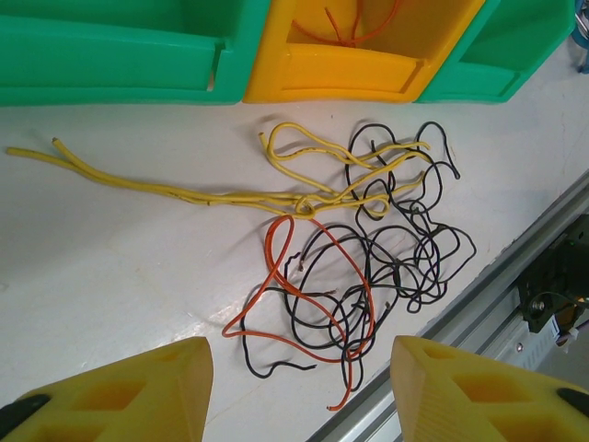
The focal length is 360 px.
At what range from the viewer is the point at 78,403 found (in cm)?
6.2

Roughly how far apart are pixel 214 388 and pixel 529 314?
0.35m

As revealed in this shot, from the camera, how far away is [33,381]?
0.465 ft

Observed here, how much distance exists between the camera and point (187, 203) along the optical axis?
178mm

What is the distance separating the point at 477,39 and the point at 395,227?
16.4cm

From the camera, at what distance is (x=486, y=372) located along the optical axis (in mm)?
71

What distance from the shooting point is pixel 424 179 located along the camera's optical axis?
0.926ft

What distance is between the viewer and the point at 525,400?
62 millimetres

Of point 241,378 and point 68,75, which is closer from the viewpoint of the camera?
point 68,75

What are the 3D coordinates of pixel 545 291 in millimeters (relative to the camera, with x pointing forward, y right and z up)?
(394, 275, -78)

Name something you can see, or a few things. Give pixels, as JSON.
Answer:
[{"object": "long yellow strand", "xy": [138, 184]}]

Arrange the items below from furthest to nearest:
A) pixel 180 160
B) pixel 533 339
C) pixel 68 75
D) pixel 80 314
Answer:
pixel 533 339 > pixel 180 160 > pixel 80 314 > pixel 68 75

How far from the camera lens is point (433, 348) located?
81 mm

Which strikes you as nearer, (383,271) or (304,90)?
(304,90)

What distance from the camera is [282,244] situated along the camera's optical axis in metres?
0.21

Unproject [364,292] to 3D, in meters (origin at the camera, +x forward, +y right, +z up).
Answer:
(0.246, 0.047, -0.049)

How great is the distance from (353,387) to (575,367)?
41.9cm

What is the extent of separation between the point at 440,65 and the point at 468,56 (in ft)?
0.35
